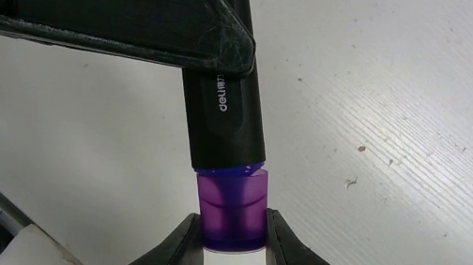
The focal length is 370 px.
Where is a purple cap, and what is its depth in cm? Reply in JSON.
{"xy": [233, 197], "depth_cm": 13.8}
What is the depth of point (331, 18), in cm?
28.1
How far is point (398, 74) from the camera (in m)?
0.282
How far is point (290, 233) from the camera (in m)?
0.115
